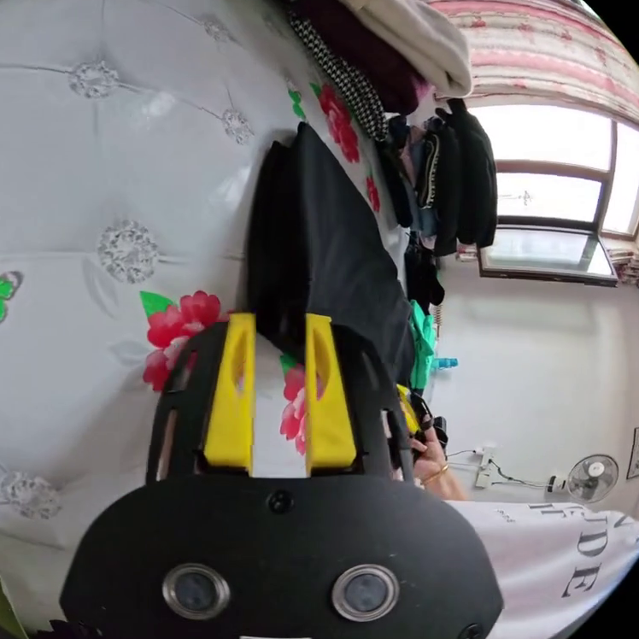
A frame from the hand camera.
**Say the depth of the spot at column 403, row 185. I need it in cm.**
47 cm.

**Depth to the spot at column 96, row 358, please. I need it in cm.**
Approximately 7 cm.

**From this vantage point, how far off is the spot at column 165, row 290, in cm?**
Approximately 10 cm.

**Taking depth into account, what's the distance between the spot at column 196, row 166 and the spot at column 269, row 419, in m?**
About 0.19 m apart.

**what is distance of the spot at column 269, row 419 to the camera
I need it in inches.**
The spot at column 269, row 419 sits about 7 in away.

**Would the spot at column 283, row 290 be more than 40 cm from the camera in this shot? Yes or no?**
no

